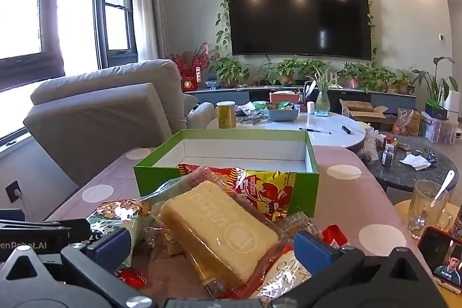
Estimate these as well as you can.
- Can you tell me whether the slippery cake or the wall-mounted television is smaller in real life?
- the slippery cake
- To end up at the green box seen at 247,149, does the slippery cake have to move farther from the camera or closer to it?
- farther
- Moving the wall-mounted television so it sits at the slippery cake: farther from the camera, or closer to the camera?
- closer
